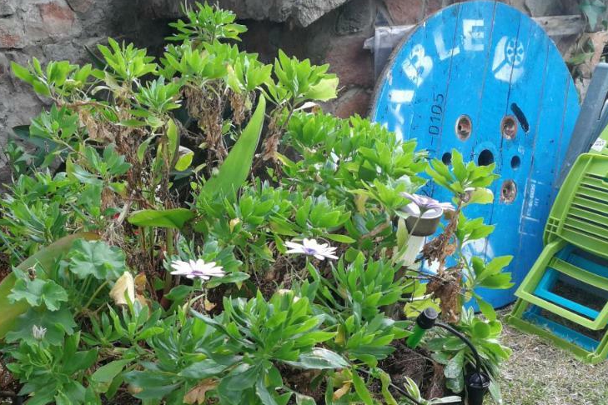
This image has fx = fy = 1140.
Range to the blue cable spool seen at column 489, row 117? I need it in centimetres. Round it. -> ~434 centimetres
